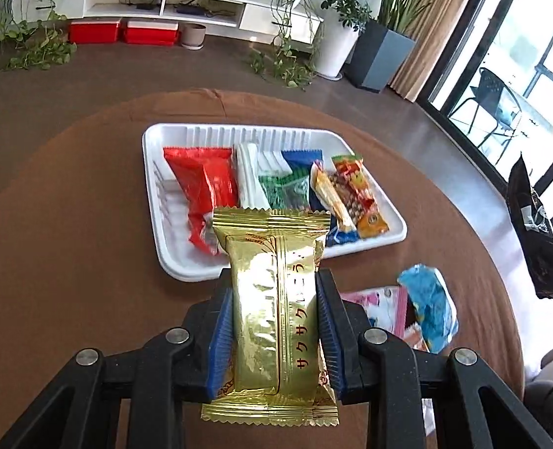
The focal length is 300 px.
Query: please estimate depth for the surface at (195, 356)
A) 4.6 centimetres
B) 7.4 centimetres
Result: B
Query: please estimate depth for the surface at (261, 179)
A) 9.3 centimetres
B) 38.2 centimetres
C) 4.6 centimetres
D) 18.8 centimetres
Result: B
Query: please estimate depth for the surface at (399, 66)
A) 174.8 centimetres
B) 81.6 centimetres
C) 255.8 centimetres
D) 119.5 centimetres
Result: C
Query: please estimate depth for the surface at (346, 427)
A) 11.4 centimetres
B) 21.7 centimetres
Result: B
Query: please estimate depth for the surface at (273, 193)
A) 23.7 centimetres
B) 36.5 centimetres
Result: B
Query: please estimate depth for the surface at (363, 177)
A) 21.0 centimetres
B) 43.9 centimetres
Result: B
